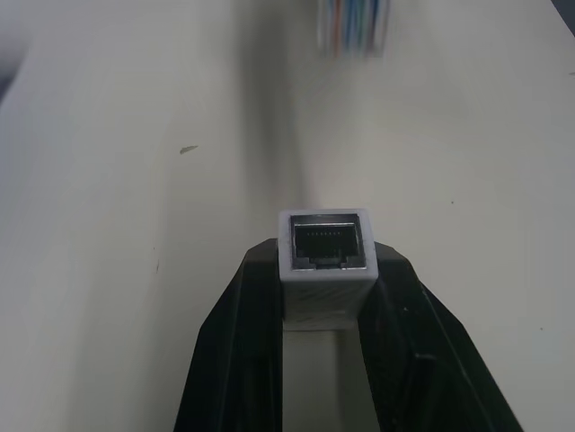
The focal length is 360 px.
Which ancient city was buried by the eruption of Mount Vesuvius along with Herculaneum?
Pompeii
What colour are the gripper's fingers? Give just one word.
Black
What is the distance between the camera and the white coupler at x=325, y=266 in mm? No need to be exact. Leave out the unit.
73
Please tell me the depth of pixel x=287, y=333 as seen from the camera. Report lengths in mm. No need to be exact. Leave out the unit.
93
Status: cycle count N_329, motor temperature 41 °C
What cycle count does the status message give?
N_329 cycles
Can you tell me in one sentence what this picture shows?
Two dark gripper fingers hold a small pale block with a network-style socket over a light, slightly marked surface, with a blurry striped object near the top.
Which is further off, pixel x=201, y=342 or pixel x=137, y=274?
pixel x=137, y=274
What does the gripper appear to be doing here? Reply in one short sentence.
It is holding a small block with a socket in it above a pale surface.
